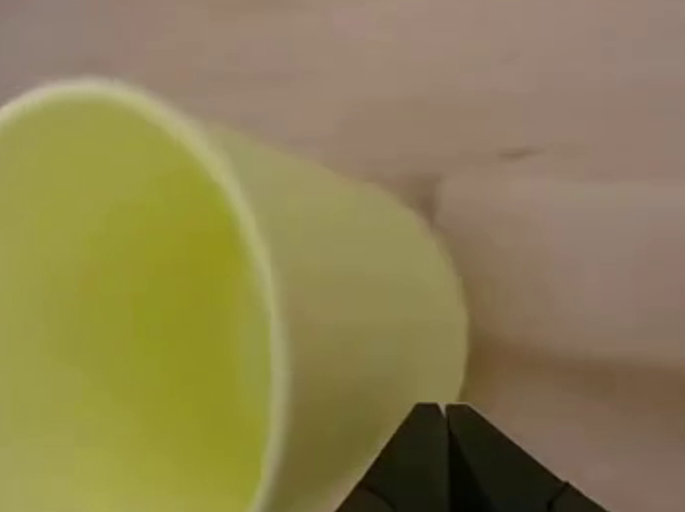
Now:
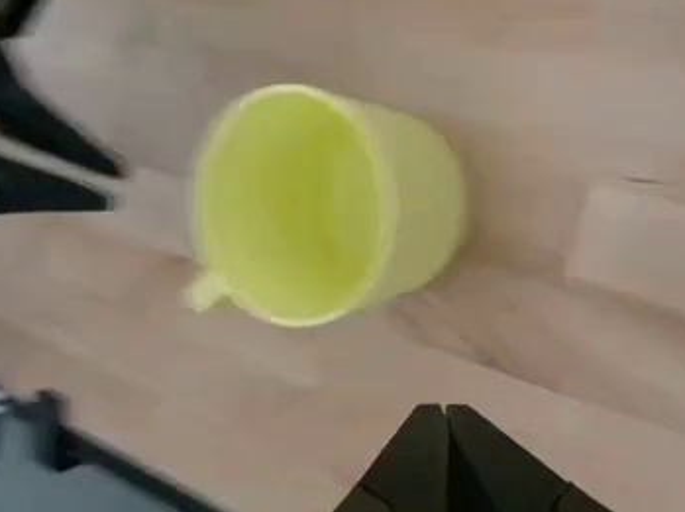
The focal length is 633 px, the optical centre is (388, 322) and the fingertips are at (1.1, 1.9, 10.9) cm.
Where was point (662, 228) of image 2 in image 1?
[567, 224]
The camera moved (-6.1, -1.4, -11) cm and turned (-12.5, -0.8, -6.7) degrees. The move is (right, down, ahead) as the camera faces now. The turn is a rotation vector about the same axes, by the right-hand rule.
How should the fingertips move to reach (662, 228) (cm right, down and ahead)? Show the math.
In image 1: (567, 224)
Lens distortion: small
Corrected for the turn = (567, 224) rotated by (12.5, 0.8, 6.7) degrees = (606, 99)
Shift in y = 99 - 228 = -129 px
Pixels from centre = 99 - 322 = -223 px
Depth = (focal length × move down - pixels from centre × move ahead) / shift = (633 × (-1.4) - (-223) × (-11)) / (-129) = (-886.2 - 2453) / (-129) = -3339.2 / (-129) = 25.9 cm
Right of the camera = (x - centre x) × depth / focal length = (662 - 388) × 25.9 / 633 = 11.2 cm
Down from the camera = (y - centre y) × depth / focal length = (228 - 322) × 25.9 / 633 = -3.8 cm
From the fingertips = (right, down, depth) - fingertips = (11.2, -3.8, 25.9) - (1.1, 1.9, 10.9) = (10.1, -5.7, 15.0) cm
Would the fingertips close on that exact spot? no
